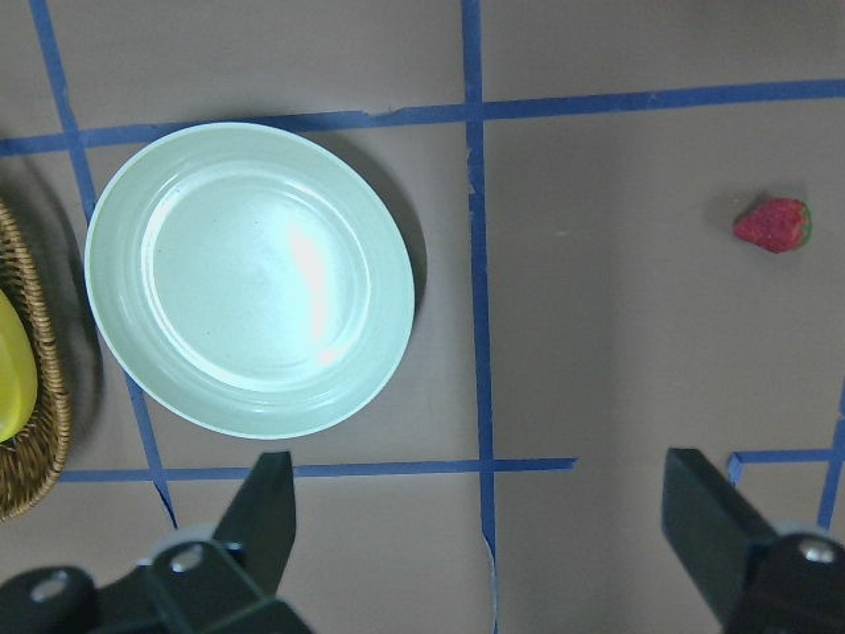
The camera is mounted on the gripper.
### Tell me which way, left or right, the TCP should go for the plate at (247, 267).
left

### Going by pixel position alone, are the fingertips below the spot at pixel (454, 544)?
no

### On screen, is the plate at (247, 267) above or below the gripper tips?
above

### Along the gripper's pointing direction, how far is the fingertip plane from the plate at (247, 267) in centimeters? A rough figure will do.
23

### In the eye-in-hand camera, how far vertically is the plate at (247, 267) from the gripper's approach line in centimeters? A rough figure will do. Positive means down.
-2

